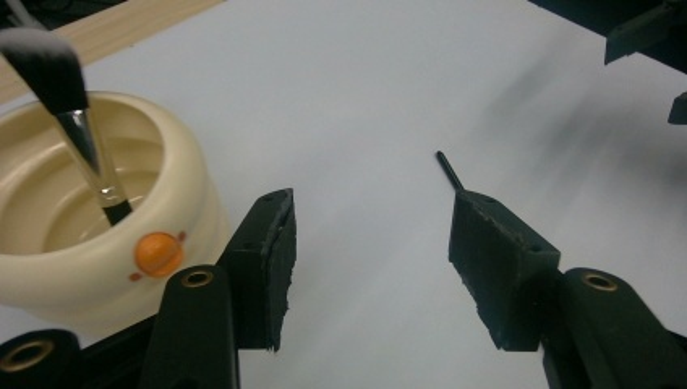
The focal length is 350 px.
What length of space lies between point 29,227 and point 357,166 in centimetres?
20.4

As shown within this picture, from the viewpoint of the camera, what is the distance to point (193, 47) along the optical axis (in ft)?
1.085

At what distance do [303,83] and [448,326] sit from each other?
0.771 feet

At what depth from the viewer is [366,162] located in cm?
28.4

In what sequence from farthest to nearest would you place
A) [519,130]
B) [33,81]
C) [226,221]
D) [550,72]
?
[550,72], [519,130], [226,221], [33,81]

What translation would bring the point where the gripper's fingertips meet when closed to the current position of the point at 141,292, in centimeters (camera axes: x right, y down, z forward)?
(-9.9, 3.6, 4.2)

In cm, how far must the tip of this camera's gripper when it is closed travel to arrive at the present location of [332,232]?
13.8

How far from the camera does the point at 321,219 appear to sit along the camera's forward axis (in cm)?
25.3

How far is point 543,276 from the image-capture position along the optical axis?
7.0 cm

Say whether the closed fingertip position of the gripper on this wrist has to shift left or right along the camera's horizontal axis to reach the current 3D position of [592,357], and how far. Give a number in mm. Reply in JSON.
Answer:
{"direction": "right", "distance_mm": 28}

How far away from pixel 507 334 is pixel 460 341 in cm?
16.3

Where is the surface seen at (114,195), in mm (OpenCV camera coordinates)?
(-111, 0, 169)

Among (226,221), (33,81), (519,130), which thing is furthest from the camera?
(519,130)

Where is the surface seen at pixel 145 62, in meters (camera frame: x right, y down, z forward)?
(-0.179, -0.119, 0.314)

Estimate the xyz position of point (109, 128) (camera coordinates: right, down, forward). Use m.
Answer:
(-0.121, -0.034, 0.181)

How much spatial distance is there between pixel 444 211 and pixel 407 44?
0.200 meters

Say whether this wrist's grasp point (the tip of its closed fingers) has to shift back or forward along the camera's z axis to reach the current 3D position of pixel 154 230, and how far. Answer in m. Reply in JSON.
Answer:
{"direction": "forward", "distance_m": 0.022}

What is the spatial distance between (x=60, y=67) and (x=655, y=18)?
0.341 metres

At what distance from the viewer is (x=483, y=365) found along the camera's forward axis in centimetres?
21.5

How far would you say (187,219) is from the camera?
0.486ft

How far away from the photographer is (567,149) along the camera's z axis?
1.044 ft

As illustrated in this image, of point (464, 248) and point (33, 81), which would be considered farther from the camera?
point (33, 81)

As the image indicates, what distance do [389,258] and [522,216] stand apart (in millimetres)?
116

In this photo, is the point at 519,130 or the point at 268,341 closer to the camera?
the point at 268,341

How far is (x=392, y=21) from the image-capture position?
38.8 centimetres

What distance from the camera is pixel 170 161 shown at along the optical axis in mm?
147
